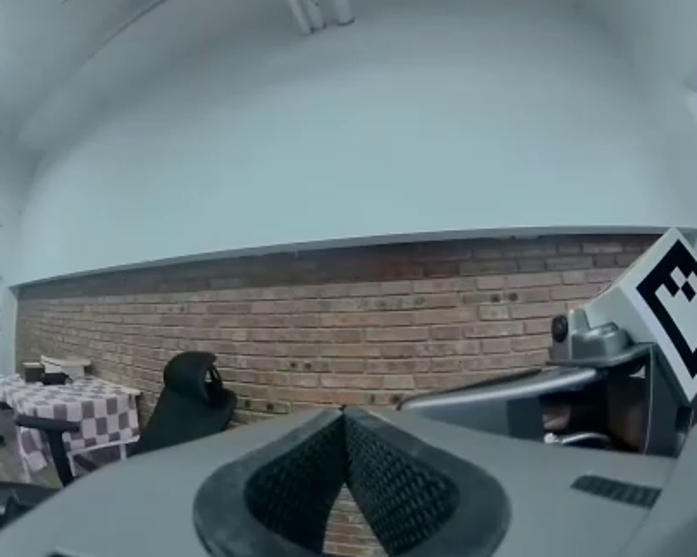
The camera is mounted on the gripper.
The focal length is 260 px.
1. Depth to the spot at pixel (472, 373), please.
868 mm.
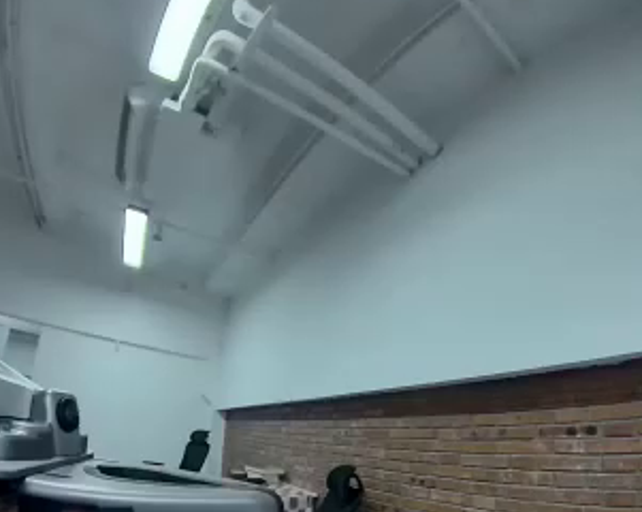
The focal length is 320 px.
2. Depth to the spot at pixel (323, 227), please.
2900 mm.
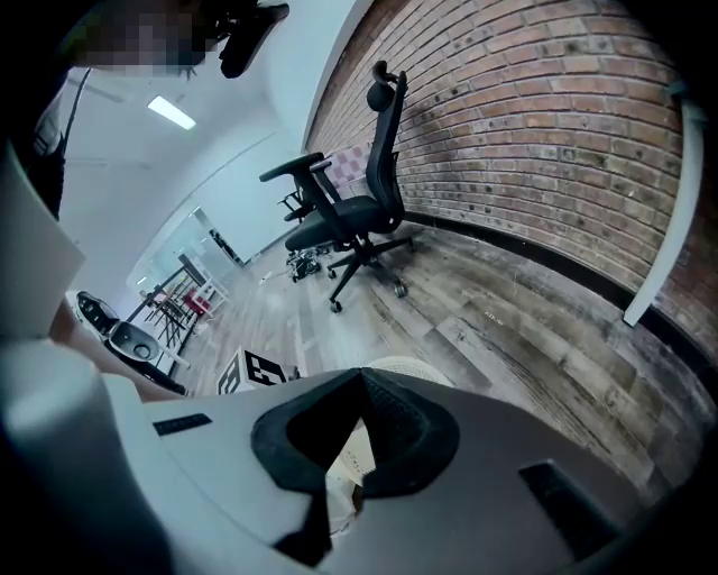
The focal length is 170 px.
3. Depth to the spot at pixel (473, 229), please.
865 mm.
